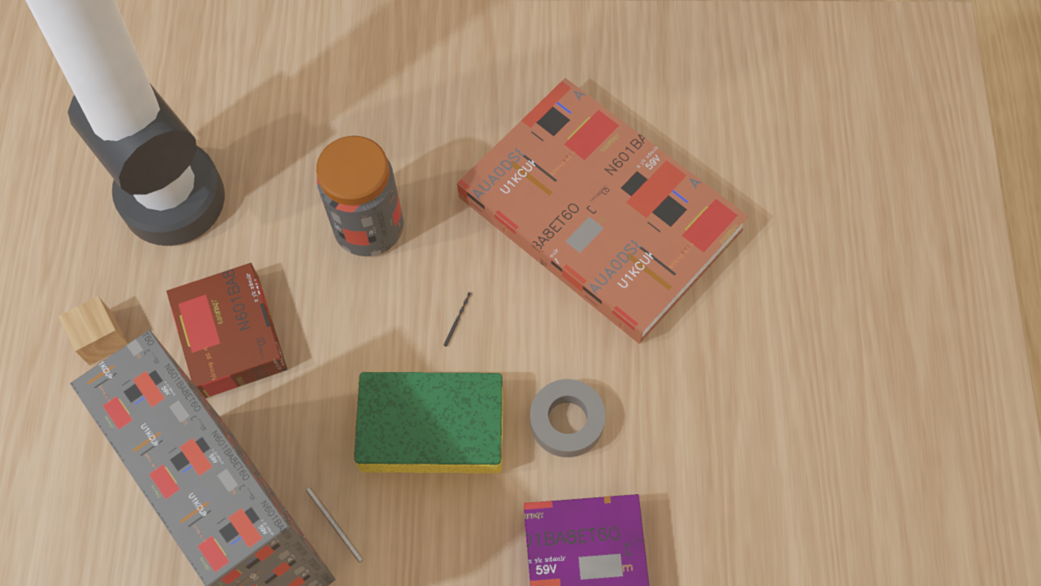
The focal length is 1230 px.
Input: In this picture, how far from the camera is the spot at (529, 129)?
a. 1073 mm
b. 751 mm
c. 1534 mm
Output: a
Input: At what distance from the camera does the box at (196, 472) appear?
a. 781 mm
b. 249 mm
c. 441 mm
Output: a
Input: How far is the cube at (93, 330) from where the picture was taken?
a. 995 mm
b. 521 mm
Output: a
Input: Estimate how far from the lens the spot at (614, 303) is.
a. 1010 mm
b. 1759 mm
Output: a
